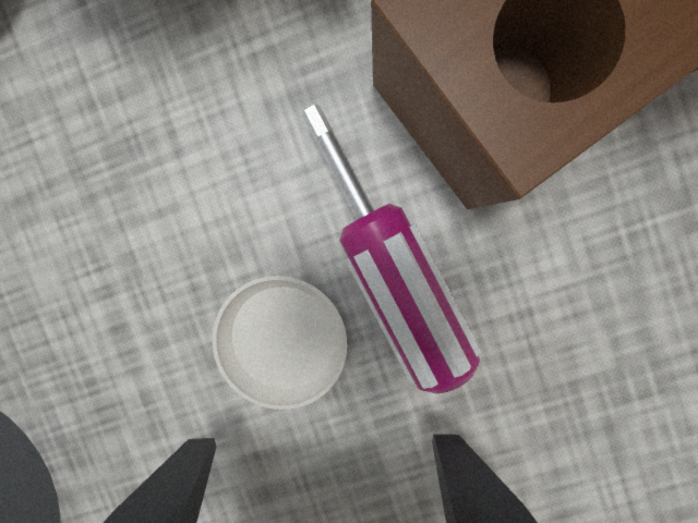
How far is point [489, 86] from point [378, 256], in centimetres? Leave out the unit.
5.5
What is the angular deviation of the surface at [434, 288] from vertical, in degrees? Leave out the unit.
36
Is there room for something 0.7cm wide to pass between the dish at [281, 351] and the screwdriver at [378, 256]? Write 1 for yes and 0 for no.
1
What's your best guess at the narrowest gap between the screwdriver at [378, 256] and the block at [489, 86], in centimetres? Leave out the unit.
1.9
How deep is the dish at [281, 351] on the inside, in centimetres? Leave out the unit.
0.7
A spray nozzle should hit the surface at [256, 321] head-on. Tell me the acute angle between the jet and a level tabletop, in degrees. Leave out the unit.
90
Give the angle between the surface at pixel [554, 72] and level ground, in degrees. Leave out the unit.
90
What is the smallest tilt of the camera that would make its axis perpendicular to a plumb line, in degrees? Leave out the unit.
83
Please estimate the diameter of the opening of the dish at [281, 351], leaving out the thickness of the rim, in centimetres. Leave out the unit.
4.8
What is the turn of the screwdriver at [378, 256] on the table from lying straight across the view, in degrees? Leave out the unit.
62
